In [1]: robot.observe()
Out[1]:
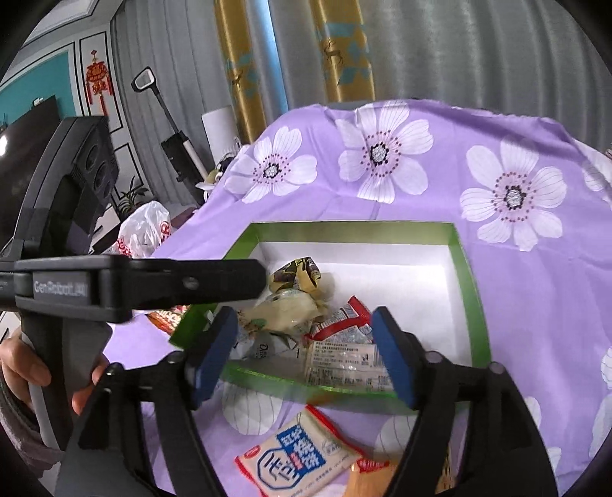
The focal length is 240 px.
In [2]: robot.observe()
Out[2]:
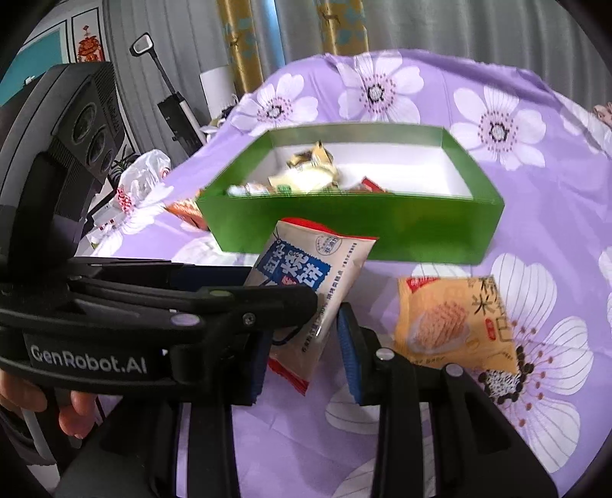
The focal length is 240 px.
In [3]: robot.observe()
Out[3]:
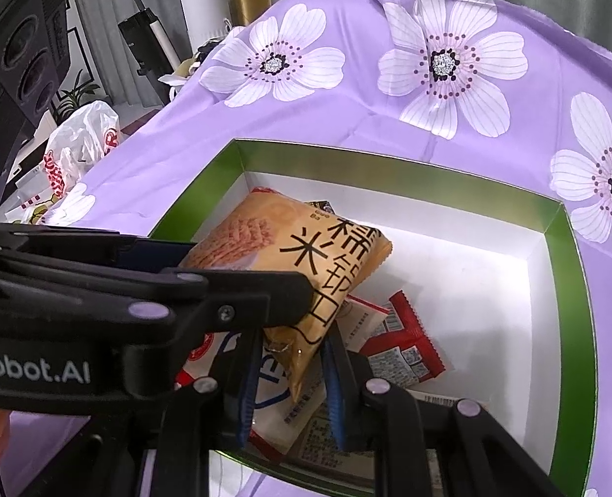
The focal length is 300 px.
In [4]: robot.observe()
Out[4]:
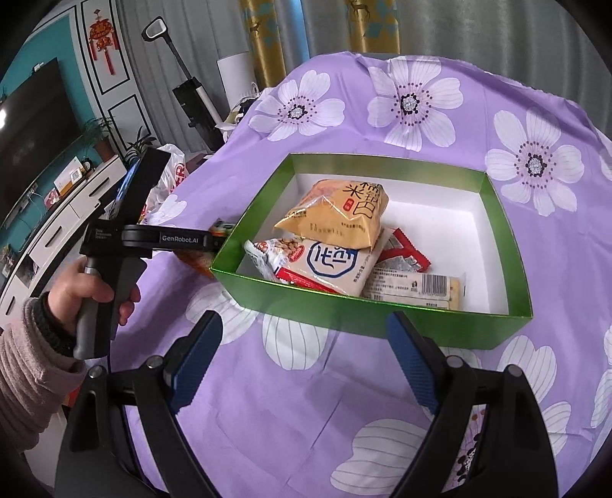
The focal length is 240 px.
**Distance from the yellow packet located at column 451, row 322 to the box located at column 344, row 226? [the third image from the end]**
10.8 centimeters

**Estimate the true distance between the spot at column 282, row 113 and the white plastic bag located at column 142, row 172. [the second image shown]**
52.9 centimeters

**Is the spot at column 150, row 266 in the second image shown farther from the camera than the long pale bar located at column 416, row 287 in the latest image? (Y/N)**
N

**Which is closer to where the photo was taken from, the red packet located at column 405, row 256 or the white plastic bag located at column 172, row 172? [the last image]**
the red packet

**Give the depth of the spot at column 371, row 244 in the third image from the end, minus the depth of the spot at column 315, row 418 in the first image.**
-4.2 centimeters

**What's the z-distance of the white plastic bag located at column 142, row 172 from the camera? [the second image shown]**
64.4 centimeters

